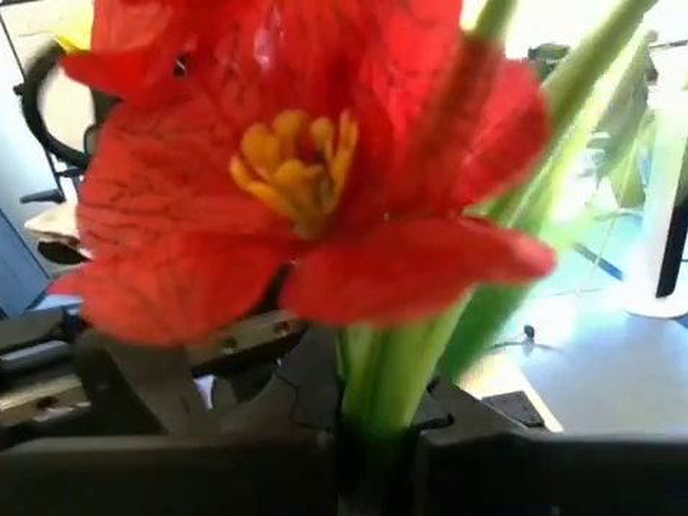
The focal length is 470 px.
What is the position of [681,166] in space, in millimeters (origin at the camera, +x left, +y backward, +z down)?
(-1362, -1968, -368)

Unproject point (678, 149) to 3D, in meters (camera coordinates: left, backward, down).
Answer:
(-1.327, -1.934, -0.430)

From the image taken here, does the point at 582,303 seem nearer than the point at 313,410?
No

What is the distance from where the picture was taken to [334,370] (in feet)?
0.255

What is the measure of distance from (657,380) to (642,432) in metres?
0.291

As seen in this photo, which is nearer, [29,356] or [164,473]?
[164,473]

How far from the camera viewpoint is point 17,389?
5.07 inches

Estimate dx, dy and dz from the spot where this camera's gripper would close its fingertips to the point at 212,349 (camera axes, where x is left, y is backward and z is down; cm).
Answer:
(4.5, -3.9, 1.1)

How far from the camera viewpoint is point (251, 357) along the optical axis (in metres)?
0.157

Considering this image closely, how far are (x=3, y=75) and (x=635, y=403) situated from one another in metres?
3.602

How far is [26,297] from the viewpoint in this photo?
2.889 metres

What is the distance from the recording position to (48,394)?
13.0 centimetres

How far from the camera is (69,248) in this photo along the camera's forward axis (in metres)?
2.199

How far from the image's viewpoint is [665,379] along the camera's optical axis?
1835 mm

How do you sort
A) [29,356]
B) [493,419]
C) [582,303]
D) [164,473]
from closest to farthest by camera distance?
[164,473]
[493,419]
[29,356]
[582,303]

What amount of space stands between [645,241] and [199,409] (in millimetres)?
2467

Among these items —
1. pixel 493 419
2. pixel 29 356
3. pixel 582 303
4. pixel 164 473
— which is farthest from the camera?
pixel 582 303

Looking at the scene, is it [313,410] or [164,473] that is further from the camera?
[313,410]

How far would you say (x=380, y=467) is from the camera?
0.241 ft

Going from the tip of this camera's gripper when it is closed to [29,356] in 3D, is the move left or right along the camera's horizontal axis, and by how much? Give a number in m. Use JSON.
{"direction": "left", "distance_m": 0.093}

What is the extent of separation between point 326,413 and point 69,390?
107 millimetres

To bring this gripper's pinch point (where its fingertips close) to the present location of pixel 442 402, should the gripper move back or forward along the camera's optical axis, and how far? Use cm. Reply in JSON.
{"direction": "back", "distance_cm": 4.0}

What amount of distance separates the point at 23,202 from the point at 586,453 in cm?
323.5

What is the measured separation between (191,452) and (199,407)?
0.099 m

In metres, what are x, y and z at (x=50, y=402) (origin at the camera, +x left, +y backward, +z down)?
(0.089, -0.132, 0.044)

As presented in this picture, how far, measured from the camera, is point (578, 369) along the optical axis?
193.5 cm

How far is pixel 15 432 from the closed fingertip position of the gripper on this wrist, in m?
0.111
